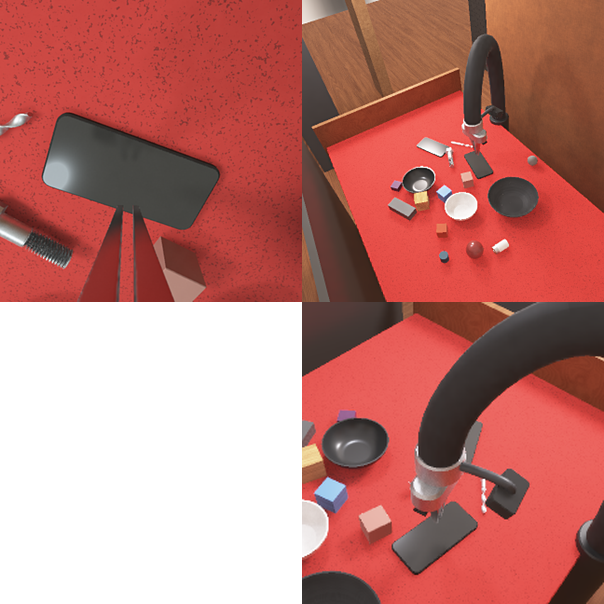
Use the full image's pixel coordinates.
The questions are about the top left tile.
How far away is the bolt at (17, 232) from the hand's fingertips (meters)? About 0.121 meters.
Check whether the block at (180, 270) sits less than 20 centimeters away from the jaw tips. Yes.
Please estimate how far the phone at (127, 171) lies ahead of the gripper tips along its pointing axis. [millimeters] About 48 millimeters.
